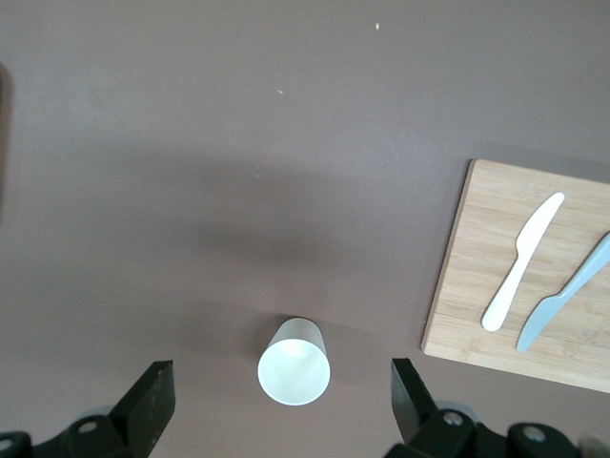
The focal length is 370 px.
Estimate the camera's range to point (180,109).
16.8 inches.

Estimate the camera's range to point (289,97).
16.4 inches.

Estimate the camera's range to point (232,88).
16.5 inches.

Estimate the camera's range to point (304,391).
15.7 inches.

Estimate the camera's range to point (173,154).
17.1 inches.

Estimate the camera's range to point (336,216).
17.1 inches.

